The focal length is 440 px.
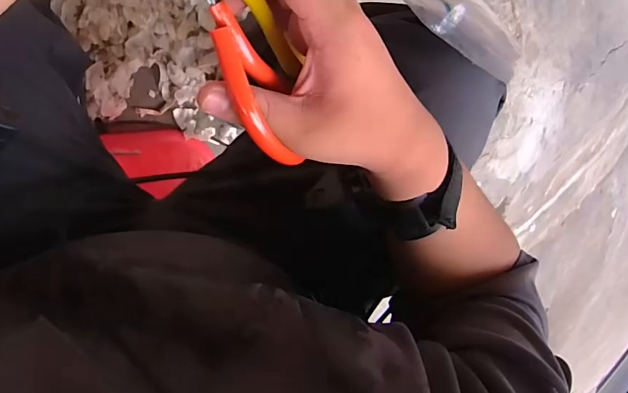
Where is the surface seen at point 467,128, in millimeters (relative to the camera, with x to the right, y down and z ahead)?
(131, -49, 354)

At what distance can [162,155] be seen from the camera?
0.67 m

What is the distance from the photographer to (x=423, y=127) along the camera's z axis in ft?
0.83

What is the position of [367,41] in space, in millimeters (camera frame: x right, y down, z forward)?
(28, -72, 205)

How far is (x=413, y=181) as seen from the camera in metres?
0.26

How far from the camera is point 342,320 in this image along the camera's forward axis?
249mm

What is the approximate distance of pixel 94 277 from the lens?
24.9 cm

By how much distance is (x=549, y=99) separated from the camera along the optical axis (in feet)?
3.93

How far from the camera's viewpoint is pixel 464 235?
309 mm

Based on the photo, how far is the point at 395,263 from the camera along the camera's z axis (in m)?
0.35

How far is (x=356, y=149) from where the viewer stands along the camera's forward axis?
23.0 cm
